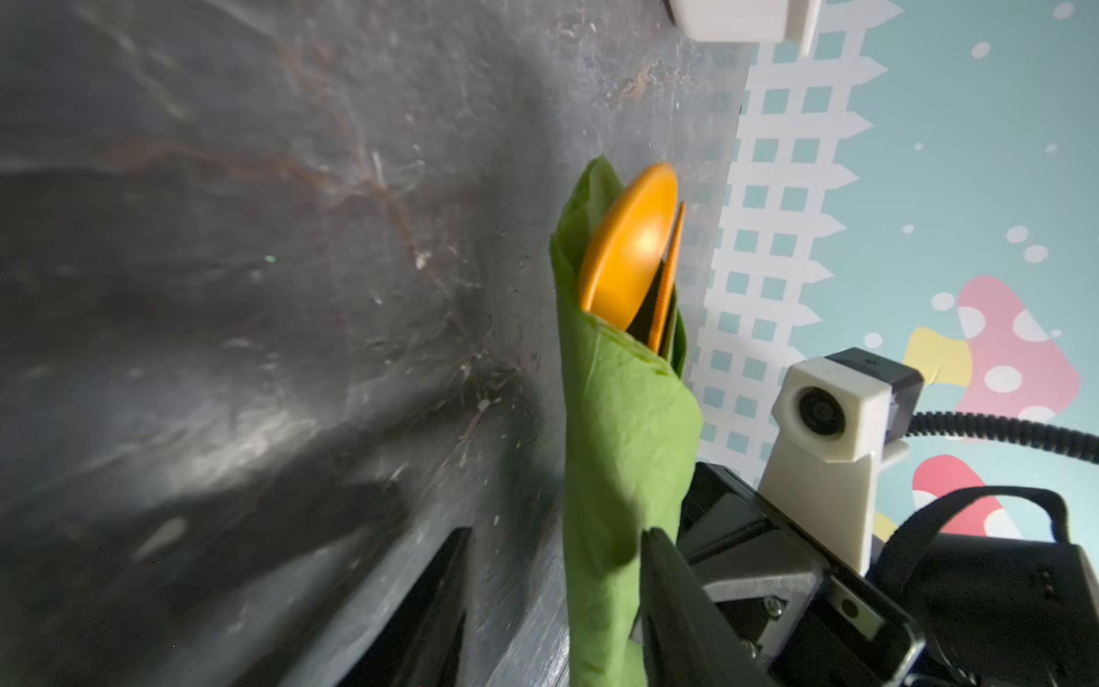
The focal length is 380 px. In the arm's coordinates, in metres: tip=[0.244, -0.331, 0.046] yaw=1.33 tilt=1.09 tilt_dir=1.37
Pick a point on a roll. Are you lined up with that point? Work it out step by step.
Roll: at (625, 445)
Going straight down, the gripper lands at: (442, 499)
Error right in the image ≈ 0.016 m
Error up in the image ≈ 0.024 m
Image right, in the arm's axes = (cos(yaw), sin(yaw)) = (cos(1.33), sin(1.33)) = (0.238, 0.971)
Image up, in the arm's axes = (-sin(yaw), cos(yaw)) = (-0.971, 0.238)
Move = error right × image right + error up × image up = 0.016 × (0.238, 0.971) + 0.024 × (-0.971, 0.238) = (-0.019, 0.021) m
New position = tip + move = (0.244, -0.331) + (-0.019, 0.021) = (0.225, -0.310) m
Length of the move = √((-0.019)² + 0.021²) = 0.028 m
Lined up (within 0.02 m)? 0.028 ≥ 0.02, so no
